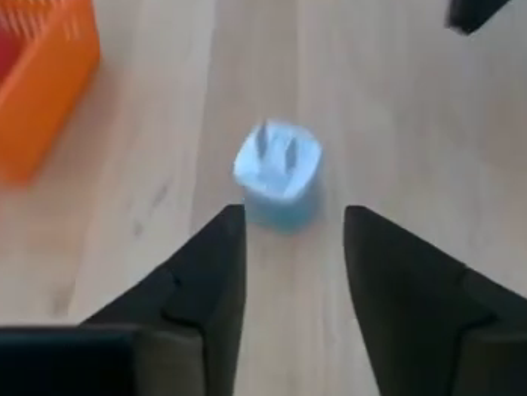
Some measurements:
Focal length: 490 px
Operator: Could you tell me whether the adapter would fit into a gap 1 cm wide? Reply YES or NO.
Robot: NO
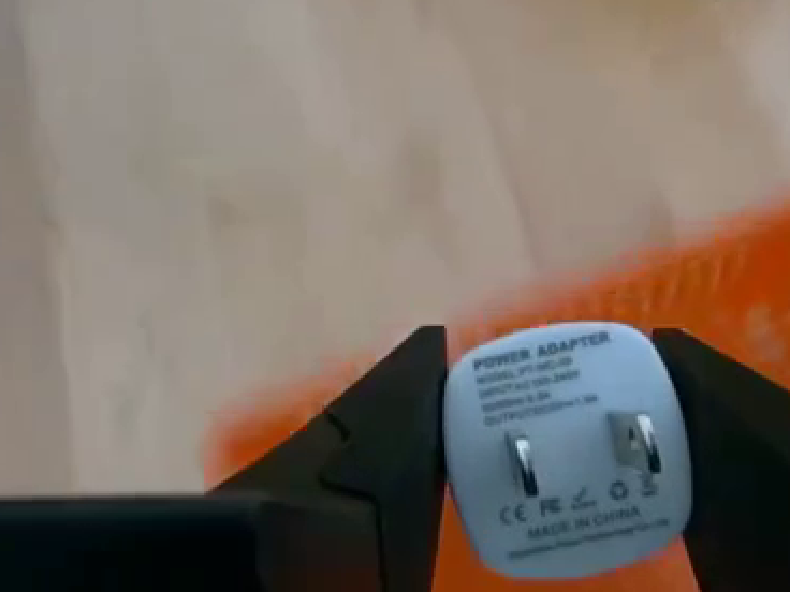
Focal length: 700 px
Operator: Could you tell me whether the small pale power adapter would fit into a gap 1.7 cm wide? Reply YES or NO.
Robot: NO
